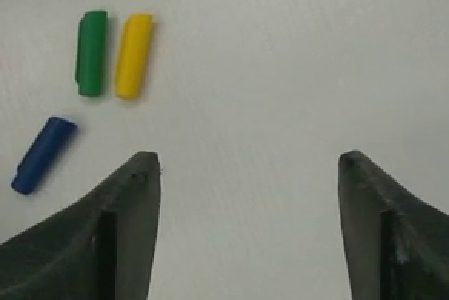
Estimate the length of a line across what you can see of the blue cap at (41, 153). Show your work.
Physical size ≈ 4.0 cm
Opposite edges: (17, 190), (65, 120)
Size in the image = √((65 − 17)² + (190 − 120)²) = 85 px
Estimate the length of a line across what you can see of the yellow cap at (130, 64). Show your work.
Physical size ≈ 4.1 cm
Opposite edges: (124, 97), (141, 14)
Size in the image = √((141 − 124)² + (97 − 14)²) = 85 px
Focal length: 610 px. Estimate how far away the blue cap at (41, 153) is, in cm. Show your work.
Distance = focal length × physical size / size in the image = 610 × 4.0 / 85 = 28.7 cm
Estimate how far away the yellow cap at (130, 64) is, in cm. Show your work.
Distance = focal length × physical size / size in the image = 610 × 4.1 / 85 = 29.4 cm
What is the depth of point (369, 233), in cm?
10.3
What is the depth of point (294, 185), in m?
0.29
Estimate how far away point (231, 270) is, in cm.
28.3
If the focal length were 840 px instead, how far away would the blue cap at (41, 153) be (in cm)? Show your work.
Distance = focal length × physical size / size in the image = 840 × 4.0 / 85 = 39.5 cm
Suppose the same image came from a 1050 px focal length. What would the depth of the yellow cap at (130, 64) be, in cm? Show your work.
Distance = focal length × physical size / size in the image = 1050 × 4.1 / 85 = 50.6 cm
